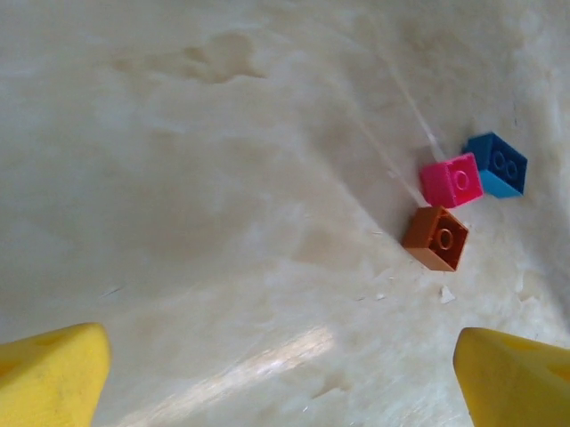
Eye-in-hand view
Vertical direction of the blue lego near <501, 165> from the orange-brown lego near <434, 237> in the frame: up
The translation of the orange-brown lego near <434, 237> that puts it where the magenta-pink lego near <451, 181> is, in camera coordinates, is 0.7 inches right, 1.4 inches up and 0.5 inches forward.
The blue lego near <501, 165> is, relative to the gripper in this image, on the right.
